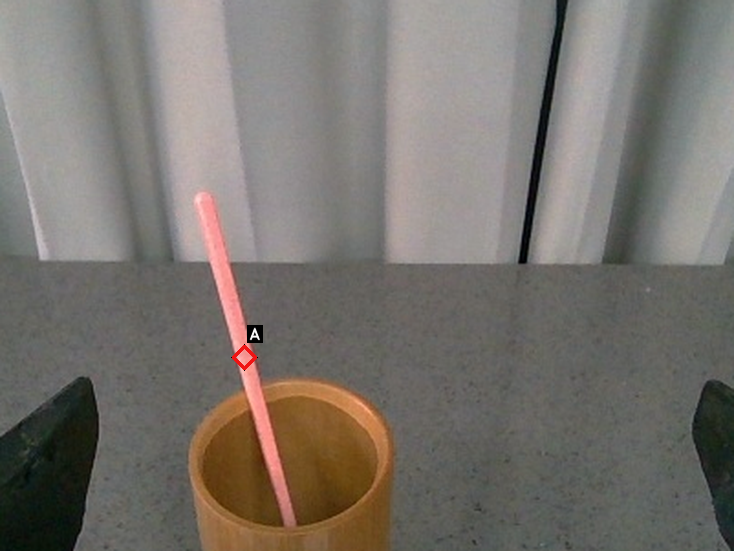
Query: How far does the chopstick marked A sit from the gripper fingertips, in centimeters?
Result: 21.9
